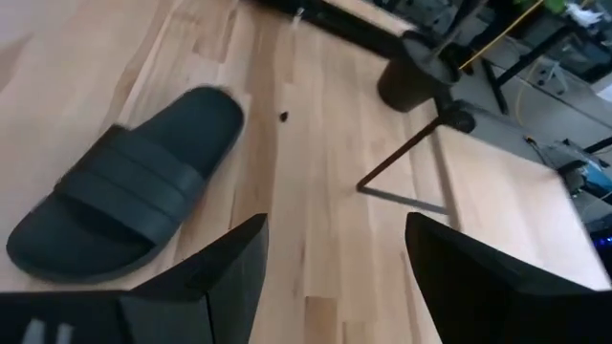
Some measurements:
Operator: Report the longest visible dimension of the black slide seen at (98, 228). Answer in millimetres. Roughly is fine. Format: JSON
Robot: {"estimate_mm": 233}
Operator: Is the strap seen at (83, 186) more than 40 millimetres wide, edge to edge? Format: JSON
Robot: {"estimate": false}
Operator: How wide is the black slide seen at (98, 228), so I know how far to open the claw in millimetres? Roughly is fine. Format: JSON
Robot: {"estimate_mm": 92}
Operator: Estimate the distance that separates the black slide seen at (98, 228) and the strap seen at (83, 186). Answer in millimetres. Roughly is fine. Format: JSON
Robot: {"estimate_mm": 38}
